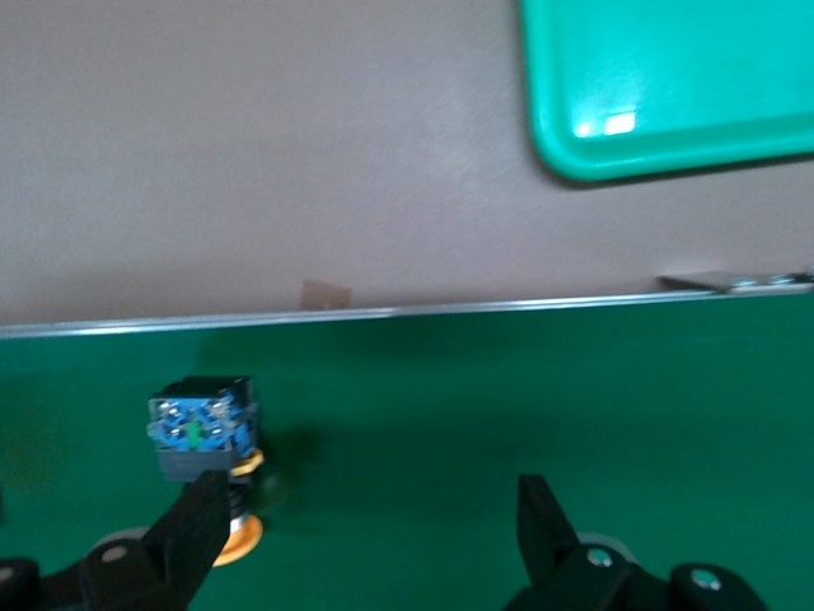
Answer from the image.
[request] Are my fingertips within 10 cm of the green tray at (645, 85)? Yes or no?
[reply] No.
